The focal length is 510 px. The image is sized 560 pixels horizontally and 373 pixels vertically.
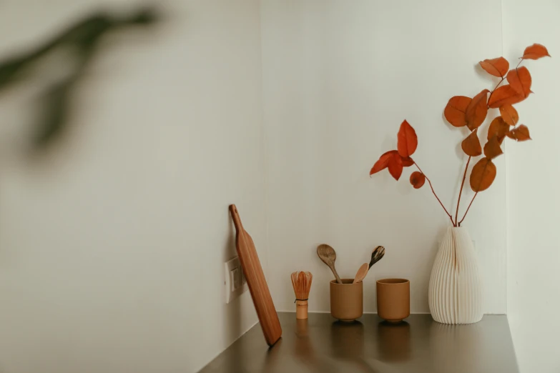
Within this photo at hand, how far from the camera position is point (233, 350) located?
3.86 feet

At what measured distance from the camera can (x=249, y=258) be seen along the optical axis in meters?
1.20

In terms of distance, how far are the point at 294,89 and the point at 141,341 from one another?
97 cm

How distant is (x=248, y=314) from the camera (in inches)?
53.7

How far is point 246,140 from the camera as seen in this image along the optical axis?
1395 millimetres

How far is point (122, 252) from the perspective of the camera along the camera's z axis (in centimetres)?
74

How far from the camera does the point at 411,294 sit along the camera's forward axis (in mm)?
1492

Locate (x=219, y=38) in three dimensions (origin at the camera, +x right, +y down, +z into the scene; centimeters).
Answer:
(-14, -34, 119)

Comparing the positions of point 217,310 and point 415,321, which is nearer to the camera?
point 217,310

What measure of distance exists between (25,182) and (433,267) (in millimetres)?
1142

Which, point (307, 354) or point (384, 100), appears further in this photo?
point (384, 100)

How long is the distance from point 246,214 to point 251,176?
119mm

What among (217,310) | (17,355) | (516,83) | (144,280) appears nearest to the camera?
(17,355)

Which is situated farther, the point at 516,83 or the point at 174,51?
the point at 516,83

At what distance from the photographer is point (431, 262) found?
1.48m

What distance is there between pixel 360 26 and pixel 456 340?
3.00 feet

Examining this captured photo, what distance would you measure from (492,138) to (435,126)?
185 mm

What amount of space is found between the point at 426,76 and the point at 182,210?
0.88 meters

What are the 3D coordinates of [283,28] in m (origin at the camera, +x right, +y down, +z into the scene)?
(0.01, -0.48, 1.57)

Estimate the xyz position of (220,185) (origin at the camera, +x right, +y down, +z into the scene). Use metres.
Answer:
(-0.14, 0.00, 1.17)

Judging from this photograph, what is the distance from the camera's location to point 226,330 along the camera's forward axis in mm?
1185

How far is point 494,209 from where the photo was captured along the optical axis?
145 centimetres

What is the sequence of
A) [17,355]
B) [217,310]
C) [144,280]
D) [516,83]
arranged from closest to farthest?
[17,355]
[144,280]
[217,310]
[516,83]
